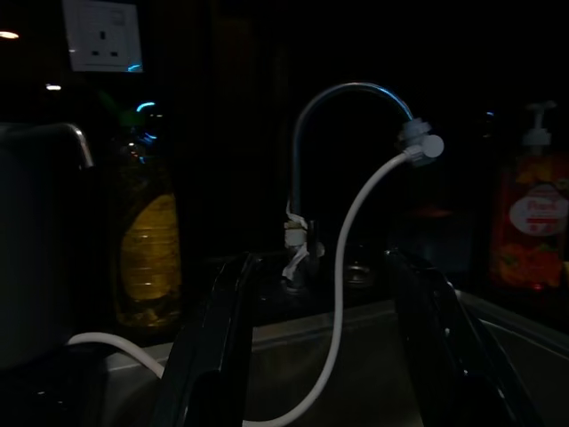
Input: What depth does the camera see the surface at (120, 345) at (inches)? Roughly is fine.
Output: 15 in from the camera.
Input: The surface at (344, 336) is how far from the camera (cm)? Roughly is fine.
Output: 48 cm from the camera.
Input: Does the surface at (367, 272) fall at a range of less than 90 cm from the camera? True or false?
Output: True.
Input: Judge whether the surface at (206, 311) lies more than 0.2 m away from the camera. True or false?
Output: False.
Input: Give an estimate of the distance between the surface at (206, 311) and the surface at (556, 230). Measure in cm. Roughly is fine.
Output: Around 58 cm, point to point.
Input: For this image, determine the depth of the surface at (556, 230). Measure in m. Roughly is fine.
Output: About 0.50 m from the camera.
